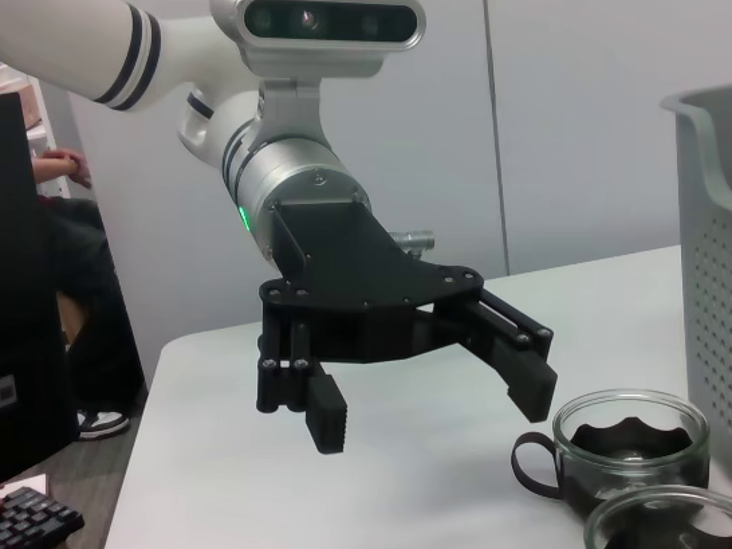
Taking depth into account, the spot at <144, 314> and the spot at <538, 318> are 40 centimeters apart.
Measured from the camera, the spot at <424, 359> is 63 centimeters away.
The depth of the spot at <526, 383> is 33 centimeters.
